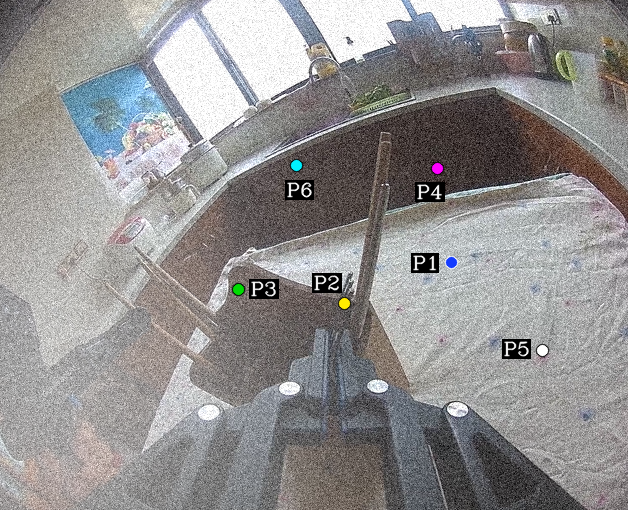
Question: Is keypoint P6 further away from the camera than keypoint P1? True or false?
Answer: true

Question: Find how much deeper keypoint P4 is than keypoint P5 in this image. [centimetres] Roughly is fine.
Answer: around 86 centimeters

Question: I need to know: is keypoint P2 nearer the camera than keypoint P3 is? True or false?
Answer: true

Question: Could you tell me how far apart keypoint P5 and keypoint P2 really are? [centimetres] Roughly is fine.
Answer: around 21 centimeters

